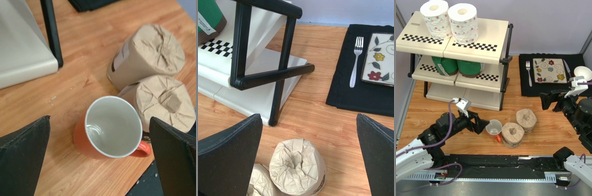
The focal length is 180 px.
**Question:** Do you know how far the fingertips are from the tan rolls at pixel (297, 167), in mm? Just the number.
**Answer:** 218

